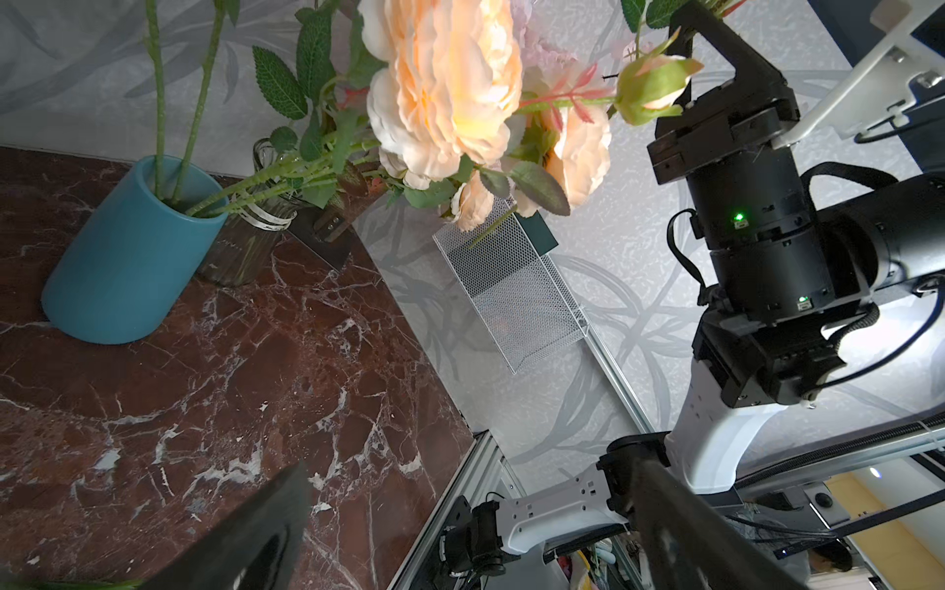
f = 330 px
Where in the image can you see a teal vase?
129,266
